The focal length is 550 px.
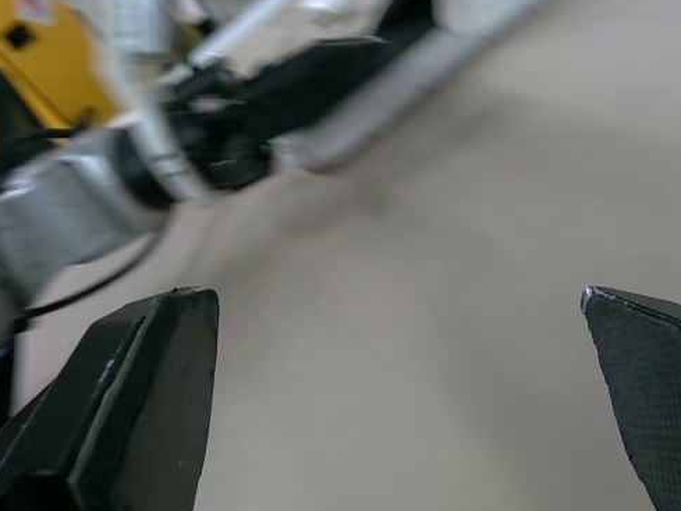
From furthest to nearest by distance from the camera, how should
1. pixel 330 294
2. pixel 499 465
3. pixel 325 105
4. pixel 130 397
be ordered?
pixel 325 105
pixel 330 294
pixel 499 465
pixel 130 397

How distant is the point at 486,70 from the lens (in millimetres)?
275

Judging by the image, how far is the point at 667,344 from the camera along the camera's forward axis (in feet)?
0.243

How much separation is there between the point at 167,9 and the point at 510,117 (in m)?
0.160

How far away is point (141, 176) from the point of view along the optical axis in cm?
27.7

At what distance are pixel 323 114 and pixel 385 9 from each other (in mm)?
96

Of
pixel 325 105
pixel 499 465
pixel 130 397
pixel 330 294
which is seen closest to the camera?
pixel 130 397

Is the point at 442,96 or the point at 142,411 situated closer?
the point at 142,411

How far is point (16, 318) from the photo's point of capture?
0.960 ft

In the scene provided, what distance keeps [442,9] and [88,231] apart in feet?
0.762

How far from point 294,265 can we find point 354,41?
113mm

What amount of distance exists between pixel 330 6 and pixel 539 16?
27.0 cm

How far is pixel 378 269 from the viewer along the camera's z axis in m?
0.217

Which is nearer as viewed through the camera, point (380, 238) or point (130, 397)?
point (130, 397)

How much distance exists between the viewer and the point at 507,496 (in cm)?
11.9

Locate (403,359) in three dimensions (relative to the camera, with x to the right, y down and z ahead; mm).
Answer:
(20, 34, 177)

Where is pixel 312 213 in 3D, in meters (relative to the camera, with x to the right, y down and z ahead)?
(-0.014, -0.021, 0.273)

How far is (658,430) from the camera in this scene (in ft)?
0.254

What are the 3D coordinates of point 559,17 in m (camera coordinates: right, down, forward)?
(0.112, -0.122, 0.273)

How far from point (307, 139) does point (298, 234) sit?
6.9 cm

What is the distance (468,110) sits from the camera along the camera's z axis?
0.260 m

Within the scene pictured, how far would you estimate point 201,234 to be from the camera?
329mm

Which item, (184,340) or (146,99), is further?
(146,99)
